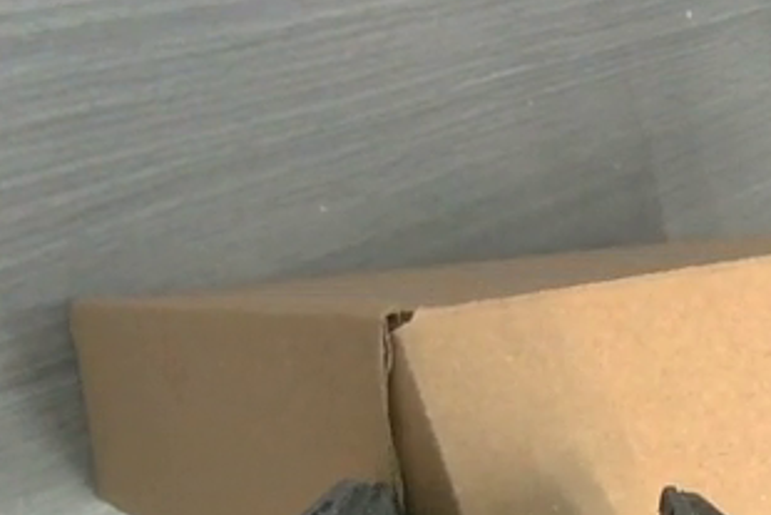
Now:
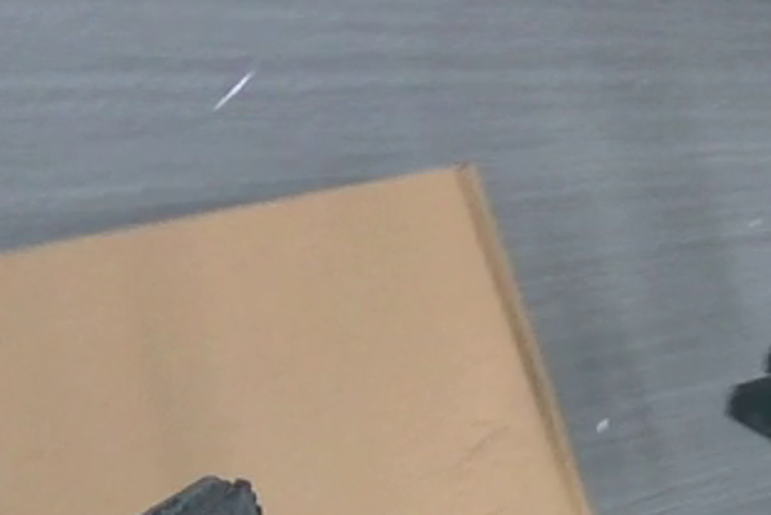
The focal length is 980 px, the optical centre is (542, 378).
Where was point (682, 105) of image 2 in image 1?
out of view
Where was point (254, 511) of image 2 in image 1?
on the gripper
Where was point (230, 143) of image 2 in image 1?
out of view
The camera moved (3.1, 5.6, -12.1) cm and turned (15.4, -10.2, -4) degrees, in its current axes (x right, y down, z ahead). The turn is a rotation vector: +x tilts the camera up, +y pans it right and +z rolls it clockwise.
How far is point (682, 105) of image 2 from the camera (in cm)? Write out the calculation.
In image 1: out of view, so can't triangulate
Depth by eye: about 57.6 cm
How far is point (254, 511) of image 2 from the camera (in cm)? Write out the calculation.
In image 1: it moves with the camera, so can't triangulate
Depth by eye: about 14.9 cm
